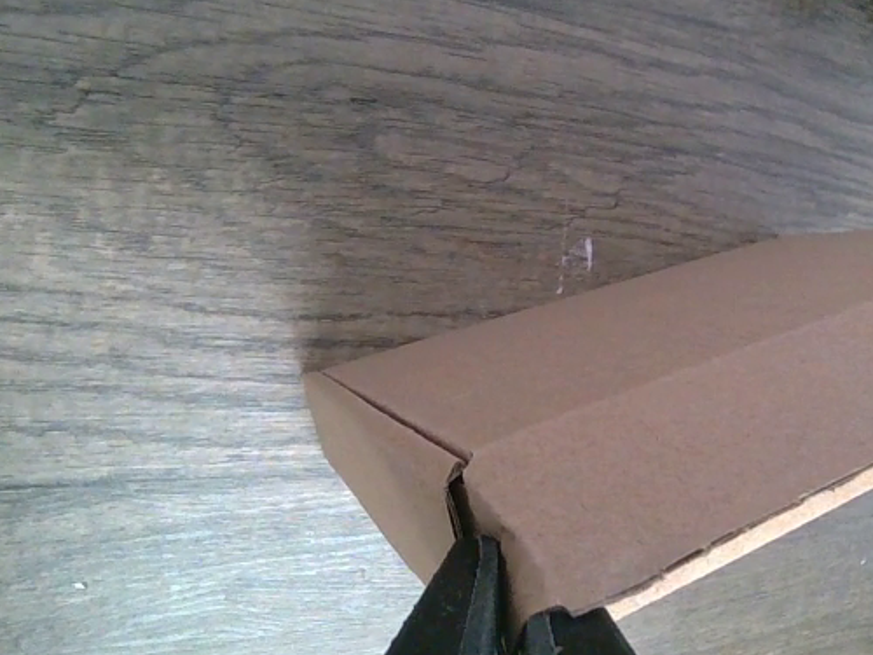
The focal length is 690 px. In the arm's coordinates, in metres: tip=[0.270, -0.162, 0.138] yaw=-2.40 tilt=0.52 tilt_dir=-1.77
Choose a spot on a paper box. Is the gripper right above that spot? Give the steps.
Paper box: pixel (638, 430)
Where the gripper would land: (443, 510)
Error right in the image ≈ 0.023 m
Error up in the image ≈ 0.017 m
Image right, in the arm's axes = (cos(yaw), sin(yaw)) = (cos(-2.40), sin(-2.40)) = (-0.737, -0.675)
Image up, in the arm's axes = (-sin(yaw), cos(yaw)) = (0.675, -0.737)
Move = error right × image right + error up × image up = 0.023 × (-0.737, -0.675) + 0.017 × (0.675, -0.737) = (-0.005, -0.028) m
Target = tip + move = (0.270, -0.162) + (-0.005, -0.028) = (0.265, -0.190) m
Length of the move = √((-0.005)² + (-0.028)²) = 0.028 m
Lined up (within 0.02 m)? 0.028 ≥ 0.02, so no
